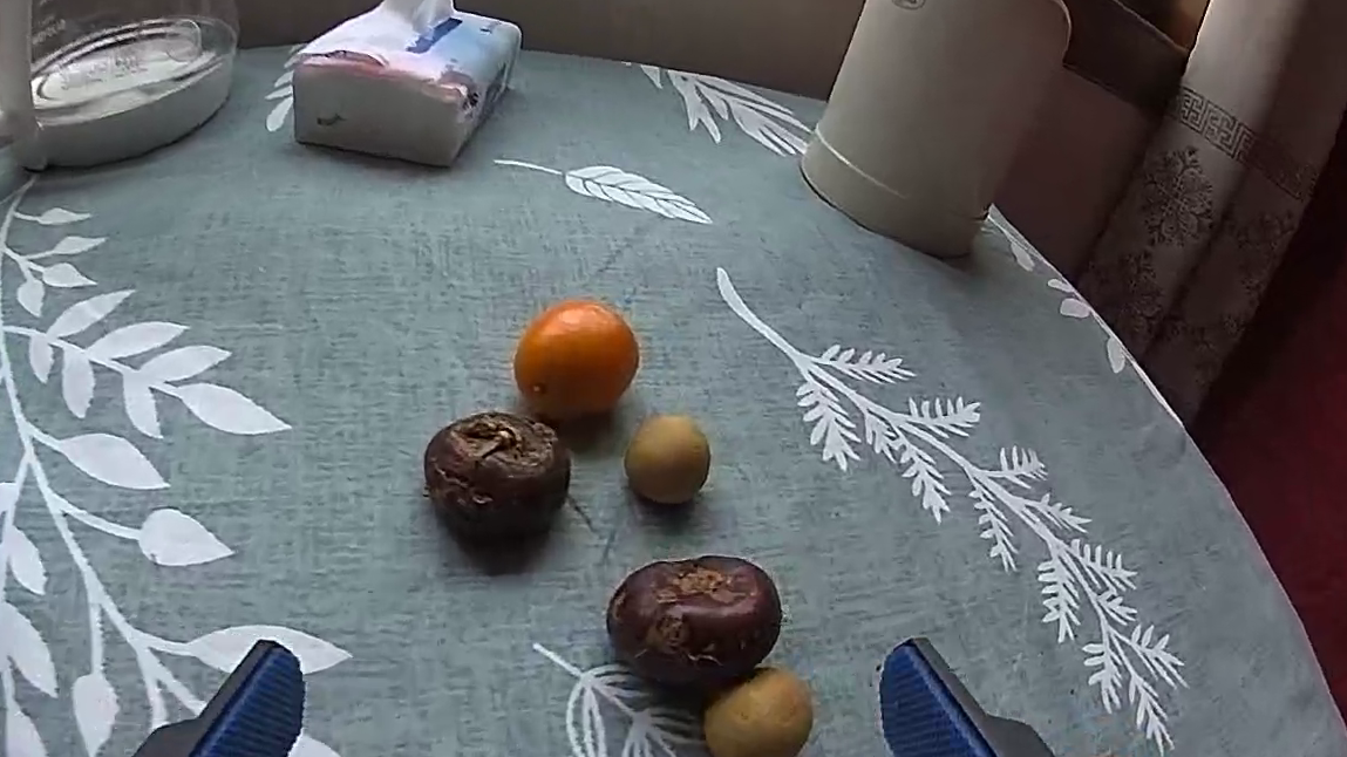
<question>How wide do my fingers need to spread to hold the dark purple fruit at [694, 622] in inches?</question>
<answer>From the image, the width of the dark purple fruit at [694, 622] is estimated at 1.6 inches.</answer>
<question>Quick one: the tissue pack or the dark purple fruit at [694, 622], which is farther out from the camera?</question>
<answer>Seen from the camera, of the dark purple fruit at [694, 622] and the tissue pack the further one is the tissue pack.</answer>
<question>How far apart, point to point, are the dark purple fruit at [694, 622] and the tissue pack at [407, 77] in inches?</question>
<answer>Taking depth into account, the dark purple fruit at [694, 622] and the tissue pack at [407, 77] are 11.3 inches apart.</answer>
